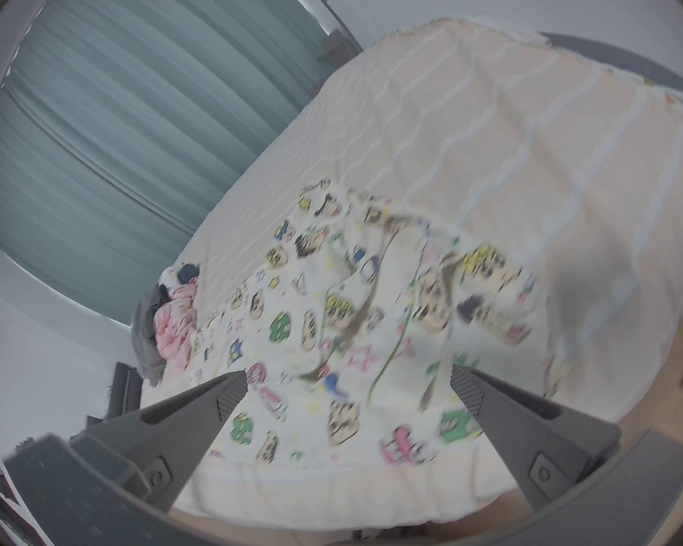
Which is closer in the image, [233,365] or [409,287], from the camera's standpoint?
[409,287]

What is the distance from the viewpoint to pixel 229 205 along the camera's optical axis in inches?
37.83

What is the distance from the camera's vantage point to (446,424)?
0.13m

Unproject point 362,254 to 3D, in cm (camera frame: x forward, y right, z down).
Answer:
(25.2, 2.5, -2.1)

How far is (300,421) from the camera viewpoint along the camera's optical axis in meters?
0.20

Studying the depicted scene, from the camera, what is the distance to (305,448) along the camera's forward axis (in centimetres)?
18.4

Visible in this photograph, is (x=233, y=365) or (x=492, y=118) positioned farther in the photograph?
(x=233, y=365)

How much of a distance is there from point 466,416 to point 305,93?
70.50 inches

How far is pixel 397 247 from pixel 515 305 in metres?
0.14

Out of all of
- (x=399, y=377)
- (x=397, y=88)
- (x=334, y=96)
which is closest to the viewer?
(x=399, y=377)

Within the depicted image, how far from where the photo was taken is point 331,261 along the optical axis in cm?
27.7

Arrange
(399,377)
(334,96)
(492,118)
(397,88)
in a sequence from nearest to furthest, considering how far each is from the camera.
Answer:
(399,377) < (492,118) < (397,88) < (334,96)

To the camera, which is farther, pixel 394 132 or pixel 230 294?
pixel 230 294

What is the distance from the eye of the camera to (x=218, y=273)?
1.943 ft

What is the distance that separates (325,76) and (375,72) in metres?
1.29

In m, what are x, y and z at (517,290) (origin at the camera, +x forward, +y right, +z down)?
(0.134, 0.132, 0.014)

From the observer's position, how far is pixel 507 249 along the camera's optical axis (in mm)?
157

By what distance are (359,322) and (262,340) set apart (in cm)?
17.5

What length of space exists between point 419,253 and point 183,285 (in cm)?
75.8

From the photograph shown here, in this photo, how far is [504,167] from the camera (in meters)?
0.18

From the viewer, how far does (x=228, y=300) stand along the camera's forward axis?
1.429 feet

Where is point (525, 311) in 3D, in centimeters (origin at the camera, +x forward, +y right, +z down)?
(13.0, 13.7, 3.0)

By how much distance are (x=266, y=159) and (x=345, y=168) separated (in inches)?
29.48
